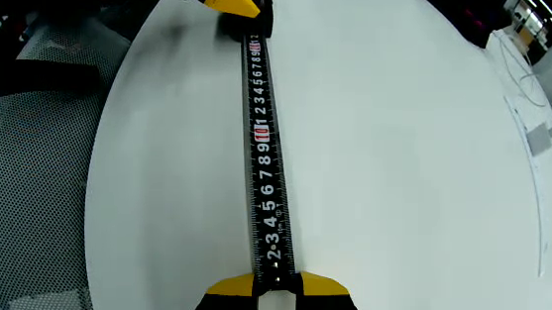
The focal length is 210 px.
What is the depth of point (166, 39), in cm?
21.1
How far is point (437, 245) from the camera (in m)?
0.123
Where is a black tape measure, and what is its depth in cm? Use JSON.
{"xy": [270, 225], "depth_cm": 11.5}
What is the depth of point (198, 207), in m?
0.141
